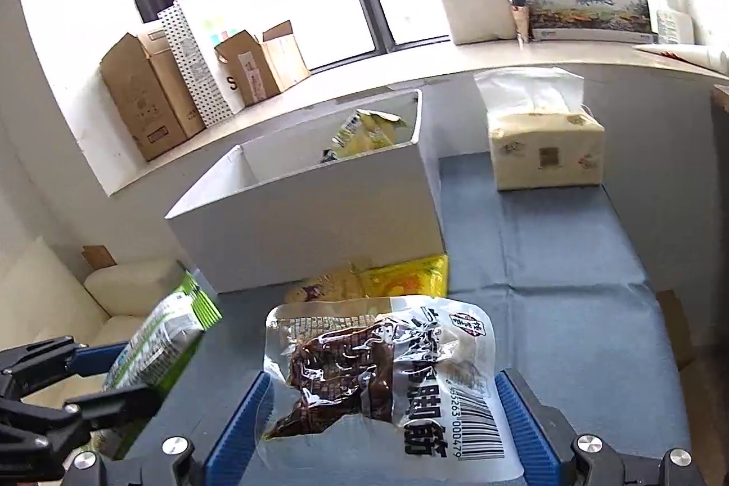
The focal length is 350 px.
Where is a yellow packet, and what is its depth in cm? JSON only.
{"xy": [424, 275], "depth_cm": 29.9}
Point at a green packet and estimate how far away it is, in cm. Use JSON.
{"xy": [162, 346], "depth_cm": 14.4}
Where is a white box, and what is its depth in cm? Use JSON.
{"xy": [274, 215], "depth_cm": 31.3}
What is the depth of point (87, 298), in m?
0.998
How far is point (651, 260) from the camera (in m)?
0.515
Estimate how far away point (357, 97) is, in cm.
47.0
